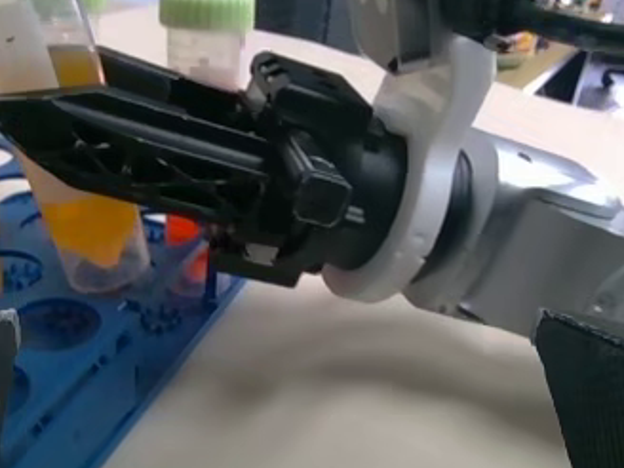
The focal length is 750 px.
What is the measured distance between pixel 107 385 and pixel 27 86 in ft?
0.28

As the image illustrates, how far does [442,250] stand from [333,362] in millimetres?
68

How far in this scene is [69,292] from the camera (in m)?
0.22

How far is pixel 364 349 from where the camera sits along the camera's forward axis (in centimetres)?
29.2

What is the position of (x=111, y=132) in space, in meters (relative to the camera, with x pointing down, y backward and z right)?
(-0.025, -0.180, -0.049)

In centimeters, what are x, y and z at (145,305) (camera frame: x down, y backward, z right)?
(2.2, -22.4, -5.1)

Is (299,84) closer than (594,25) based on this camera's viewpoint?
No

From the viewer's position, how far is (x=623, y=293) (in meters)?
0.23

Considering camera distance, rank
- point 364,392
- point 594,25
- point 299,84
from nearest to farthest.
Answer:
point 594,25, point 299,84, point 364,392

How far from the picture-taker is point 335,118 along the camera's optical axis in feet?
0.69

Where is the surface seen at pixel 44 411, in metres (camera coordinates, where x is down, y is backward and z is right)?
(0.043, -0.175, -0.065)

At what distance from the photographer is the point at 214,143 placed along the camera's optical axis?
0.648 feet

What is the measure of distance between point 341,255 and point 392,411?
6.7 cm

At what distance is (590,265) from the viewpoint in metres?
0.24

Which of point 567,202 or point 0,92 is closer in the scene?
point 0,92

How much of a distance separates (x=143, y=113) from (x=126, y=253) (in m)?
0.05

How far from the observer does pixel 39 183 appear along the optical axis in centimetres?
20.8

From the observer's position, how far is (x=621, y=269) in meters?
0.23

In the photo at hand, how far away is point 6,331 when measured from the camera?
9.0 centimetres

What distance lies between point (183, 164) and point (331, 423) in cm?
10.8

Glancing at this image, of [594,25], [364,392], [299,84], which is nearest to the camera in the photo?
[594,25]

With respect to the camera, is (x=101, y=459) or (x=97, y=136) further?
(x=101, y=459)

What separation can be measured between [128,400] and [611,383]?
170 millimetres
